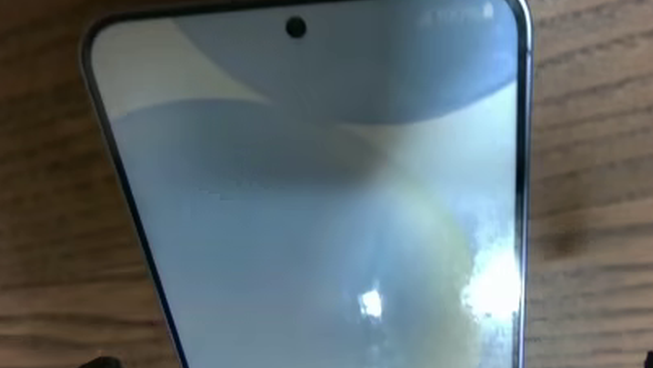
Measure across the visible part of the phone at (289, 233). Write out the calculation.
Real size ≈ 7.5 cm
Edge pixels: (139, 233), (525, 233)
Size in the image = 525 - 139 = 386 px
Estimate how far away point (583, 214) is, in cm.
10.9
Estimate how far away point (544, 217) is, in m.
0.110
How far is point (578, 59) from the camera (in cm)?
9.6
